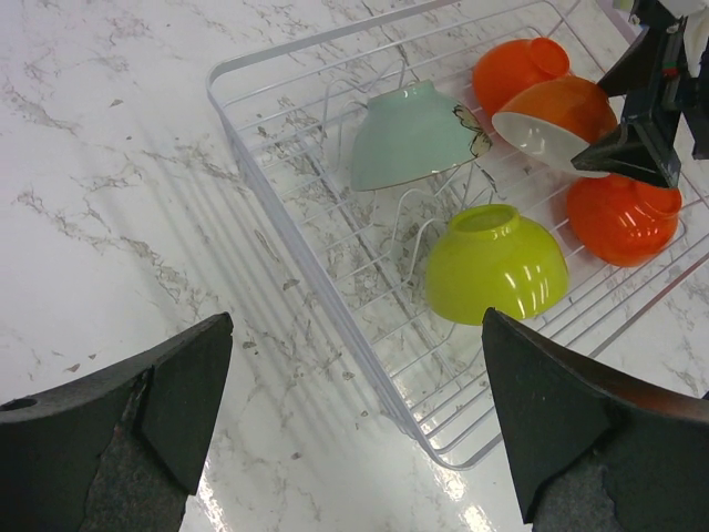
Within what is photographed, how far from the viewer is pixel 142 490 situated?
0.089 meters

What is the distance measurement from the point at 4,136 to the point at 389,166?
0.319 metres

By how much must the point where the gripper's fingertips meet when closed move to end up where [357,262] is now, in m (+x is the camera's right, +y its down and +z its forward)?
(-0.002, -0.023, 0.250)

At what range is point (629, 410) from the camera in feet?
0.224

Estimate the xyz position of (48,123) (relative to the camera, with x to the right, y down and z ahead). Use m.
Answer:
(-0.267, -0.123, 0.367)

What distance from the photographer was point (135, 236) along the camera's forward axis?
35.6cm

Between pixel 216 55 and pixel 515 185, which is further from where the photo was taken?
pixel 515 185

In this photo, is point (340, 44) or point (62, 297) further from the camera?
point (340, 44)

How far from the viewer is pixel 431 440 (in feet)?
1.199

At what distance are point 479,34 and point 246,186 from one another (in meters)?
0.358

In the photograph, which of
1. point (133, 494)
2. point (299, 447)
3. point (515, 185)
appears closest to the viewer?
point (133, 494)

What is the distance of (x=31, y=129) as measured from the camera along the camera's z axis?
362 mm

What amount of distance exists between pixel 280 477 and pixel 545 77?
0.438 meters

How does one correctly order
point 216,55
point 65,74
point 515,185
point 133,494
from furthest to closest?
point 515,185 → point 216,55 → point 65,74 → point 133,494

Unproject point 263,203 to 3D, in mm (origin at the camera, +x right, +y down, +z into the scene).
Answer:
(-89, -58, 394)

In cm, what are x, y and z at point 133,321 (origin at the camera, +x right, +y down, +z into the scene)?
(-17.7, 4.3, 33.6)

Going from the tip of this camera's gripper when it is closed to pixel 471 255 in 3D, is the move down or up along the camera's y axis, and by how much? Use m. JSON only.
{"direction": "up", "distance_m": 0.027}

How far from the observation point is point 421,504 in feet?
1.142

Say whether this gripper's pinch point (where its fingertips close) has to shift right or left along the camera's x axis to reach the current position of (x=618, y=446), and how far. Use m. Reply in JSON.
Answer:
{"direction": "right", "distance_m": 0.043}

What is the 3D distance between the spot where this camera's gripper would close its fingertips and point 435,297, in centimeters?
19.5

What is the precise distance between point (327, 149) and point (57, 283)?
25.8cm

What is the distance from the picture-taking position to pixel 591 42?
1.915 ft

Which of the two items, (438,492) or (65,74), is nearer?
(438,492)

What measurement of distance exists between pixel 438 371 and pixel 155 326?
0.239 metres

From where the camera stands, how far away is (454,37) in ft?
1.710

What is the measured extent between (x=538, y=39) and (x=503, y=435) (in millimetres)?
446

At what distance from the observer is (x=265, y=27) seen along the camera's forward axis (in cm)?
45.6
